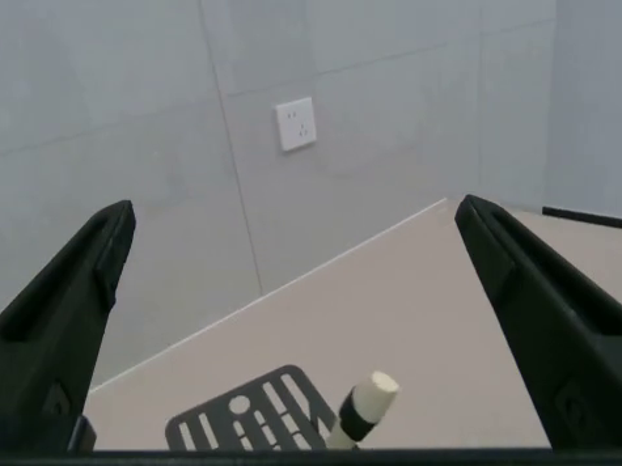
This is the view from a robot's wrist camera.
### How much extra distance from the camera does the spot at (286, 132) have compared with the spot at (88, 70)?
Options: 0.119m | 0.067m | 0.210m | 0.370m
0.210m

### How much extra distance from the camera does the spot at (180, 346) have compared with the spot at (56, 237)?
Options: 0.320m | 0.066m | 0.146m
0.146m

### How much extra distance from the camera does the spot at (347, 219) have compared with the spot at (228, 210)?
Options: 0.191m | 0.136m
0.191m

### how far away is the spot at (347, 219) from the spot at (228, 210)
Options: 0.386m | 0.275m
0.275m

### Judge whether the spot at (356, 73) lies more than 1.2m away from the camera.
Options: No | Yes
No

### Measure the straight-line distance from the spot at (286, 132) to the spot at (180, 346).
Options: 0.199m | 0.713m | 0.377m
0.377m

